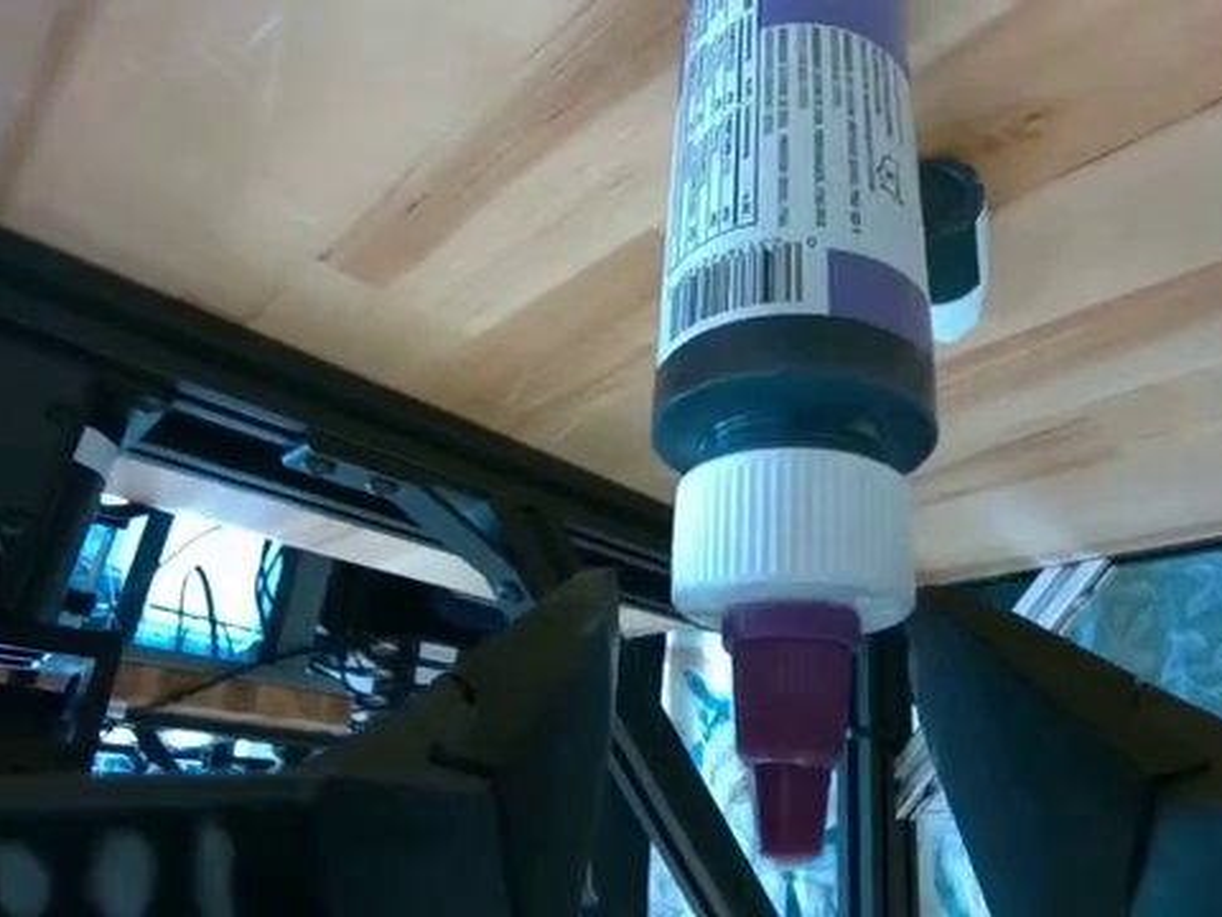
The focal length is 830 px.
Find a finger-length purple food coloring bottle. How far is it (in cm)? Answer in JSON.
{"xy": [795, 230], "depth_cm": 9.5}
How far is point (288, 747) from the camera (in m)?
1.204
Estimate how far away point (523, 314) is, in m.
0.211
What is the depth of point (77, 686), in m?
0.184
